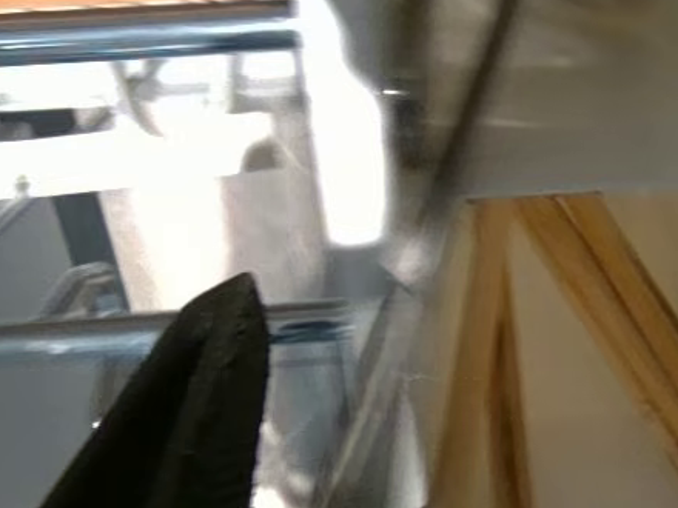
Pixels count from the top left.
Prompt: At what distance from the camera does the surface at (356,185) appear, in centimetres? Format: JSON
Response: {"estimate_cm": 14.1}

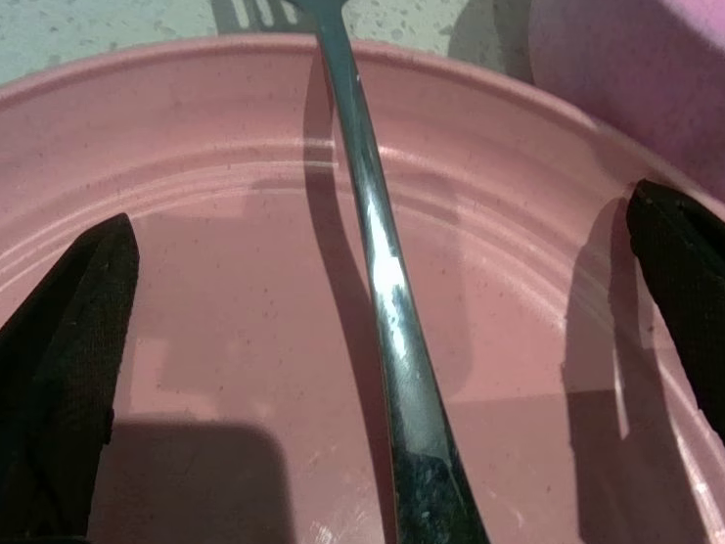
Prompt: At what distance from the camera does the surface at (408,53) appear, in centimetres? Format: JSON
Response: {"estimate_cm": 12.7}

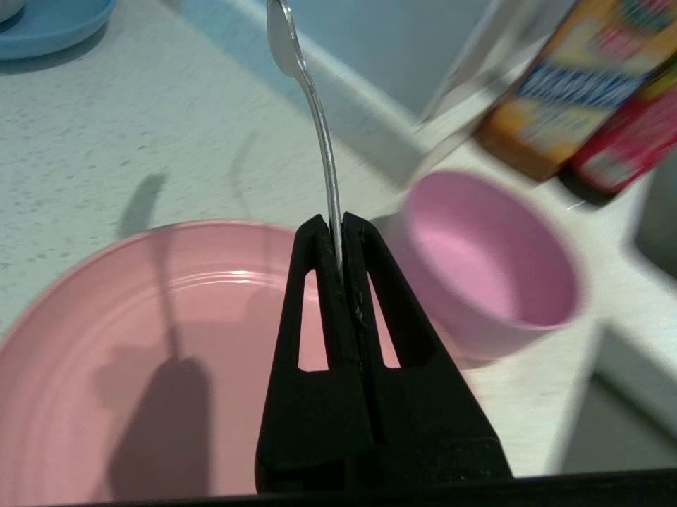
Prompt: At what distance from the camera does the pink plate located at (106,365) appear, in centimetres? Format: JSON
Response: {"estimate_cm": 18.0}

